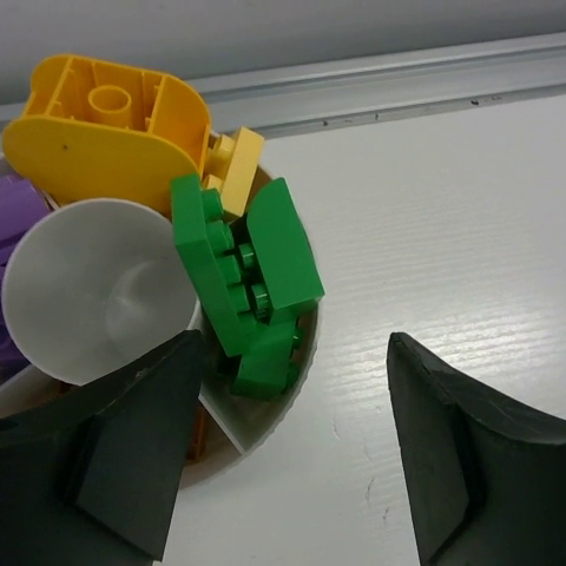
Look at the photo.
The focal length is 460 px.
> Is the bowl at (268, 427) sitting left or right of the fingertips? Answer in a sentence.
To line up with the bowl at (268, 427), the gripper must shift left.
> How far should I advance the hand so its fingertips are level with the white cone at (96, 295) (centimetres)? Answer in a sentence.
Measured along the approach axis, the fingertips are short of the white cone at (96, 295) by 2 cm.
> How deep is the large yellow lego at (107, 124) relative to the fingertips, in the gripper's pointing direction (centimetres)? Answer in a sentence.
The along-axis distance from the fingertips to the large yellow lego at (107, 124) works out to 5 cm.
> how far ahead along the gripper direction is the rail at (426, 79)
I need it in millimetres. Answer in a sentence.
Along the tool axis, the rail at (426, 79) sits beyond the tool tip by 232 mm.
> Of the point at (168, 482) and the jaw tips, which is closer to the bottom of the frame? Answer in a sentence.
The point at (168, 482) is closer to the bottom edge than the jaw tips.
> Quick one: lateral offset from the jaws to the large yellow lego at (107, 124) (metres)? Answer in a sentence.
Measured left/right from the fingertips, the large yellow lego at (107, 124) sits 0.06 m left.
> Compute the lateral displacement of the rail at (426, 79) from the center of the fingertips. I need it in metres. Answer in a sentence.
The left/right gap between the gripper fingers and the rail at (426, 79) measures 0.09 m right.
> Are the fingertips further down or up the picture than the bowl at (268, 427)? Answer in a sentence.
The fingertips are further up in the picture.
